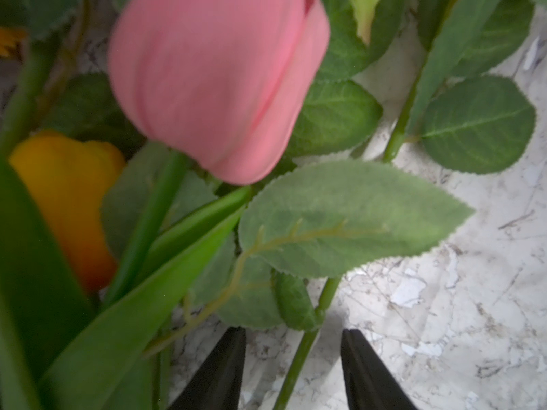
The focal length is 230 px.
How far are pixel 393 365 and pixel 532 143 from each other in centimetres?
11.1

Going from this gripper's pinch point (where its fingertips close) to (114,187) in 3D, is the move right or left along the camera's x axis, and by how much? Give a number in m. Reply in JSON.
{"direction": "left", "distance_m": 0.053}

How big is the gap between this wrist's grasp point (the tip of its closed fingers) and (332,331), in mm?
19

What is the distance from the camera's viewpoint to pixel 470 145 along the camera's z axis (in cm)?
7.7

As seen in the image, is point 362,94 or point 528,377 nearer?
point 362,94

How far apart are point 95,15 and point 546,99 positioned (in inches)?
6.93

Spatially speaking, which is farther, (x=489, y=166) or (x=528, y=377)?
(x=528, y=377)

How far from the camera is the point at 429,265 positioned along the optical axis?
96 mm

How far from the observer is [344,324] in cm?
9.8

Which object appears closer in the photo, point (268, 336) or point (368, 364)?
point (368, 364)

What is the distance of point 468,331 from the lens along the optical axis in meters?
0.10

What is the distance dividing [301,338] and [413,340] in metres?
0.05

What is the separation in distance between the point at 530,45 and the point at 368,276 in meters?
0.11

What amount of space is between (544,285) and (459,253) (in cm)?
4.7

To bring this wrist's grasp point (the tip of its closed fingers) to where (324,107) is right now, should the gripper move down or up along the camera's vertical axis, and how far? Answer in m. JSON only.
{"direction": "up", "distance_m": 0.083}

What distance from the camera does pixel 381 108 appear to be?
0.269 ft

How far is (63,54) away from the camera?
0.274 ft

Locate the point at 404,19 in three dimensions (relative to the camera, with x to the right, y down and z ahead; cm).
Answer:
(5.0, -6.6, 8.5)

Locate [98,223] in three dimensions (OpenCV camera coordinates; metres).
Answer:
(-0.048, 0.005, 0.069)

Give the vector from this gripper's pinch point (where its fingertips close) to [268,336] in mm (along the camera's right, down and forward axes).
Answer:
(-10, 1, 5)

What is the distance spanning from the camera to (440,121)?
3.15 inches

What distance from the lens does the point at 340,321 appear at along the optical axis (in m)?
0.10

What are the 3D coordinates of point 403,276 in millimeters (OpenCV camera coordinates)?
(58, 30, 96)

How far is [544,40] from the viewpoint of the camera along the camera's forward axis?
86 millimetres

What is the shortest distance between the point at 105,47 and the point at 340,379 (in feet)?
0.51
